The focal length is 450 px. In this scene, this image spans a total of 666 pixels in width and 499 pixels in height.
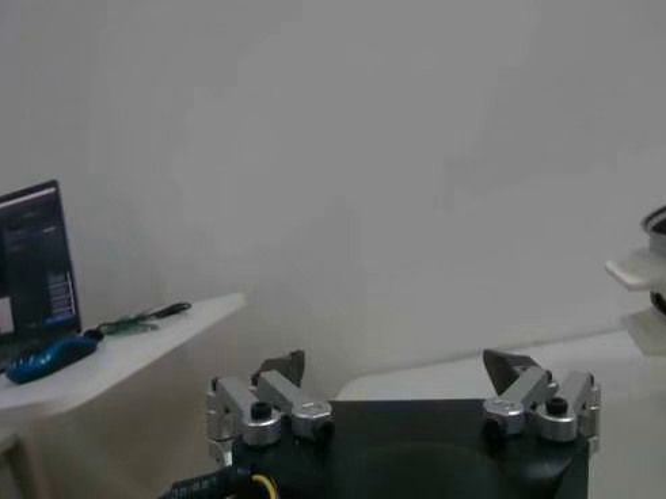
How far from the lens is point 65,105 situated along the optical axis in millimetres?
908

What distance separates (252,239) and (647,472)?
0.67m

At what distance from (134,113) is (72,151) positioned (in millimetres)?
164

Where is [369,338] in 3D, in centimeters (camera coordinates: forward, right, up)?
(80.8, 6.8, -16.1)

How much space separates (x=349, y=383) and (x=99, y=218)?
594mm

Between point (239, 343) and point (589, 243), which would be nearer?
point (589, 243)

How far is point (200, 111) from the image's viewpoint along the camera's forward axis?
2.719ft

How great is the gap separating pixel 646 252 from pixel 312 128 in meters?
0.55

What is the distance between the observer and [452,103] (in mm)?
698

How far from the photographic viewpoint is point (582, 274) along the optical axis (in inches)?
26.86

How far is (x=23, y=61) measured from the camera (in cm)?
91.8

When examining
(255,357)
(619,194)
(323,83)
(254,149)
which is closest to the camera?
(619,194)

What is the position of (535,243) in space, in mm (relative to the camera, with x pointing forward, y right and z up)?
(696, 325, 10)

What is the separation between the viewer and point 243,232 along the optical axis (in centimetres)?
84.4

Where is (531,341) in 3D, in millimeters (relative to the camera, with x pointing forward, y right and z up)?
(723, 332, -153)

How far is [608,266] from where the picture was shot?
385mm

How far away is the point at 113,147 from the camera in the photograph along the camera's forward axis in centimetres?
89.4

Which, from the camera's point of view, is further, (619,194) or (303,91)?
(303,91)

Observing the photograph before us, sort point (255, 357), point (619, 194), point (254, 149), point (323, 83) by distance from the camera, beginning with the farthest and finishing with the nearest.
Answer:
point (255, 357)
point (254, 149)
point (323, 83)
point (619, 194)

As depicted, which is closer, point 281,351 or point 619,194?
point 619,194

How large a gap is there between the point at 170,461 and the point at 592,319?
2.967 ft

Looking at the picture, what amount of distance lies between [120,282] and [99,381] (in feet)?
1.79

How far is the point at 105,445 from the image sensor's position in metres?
1.04
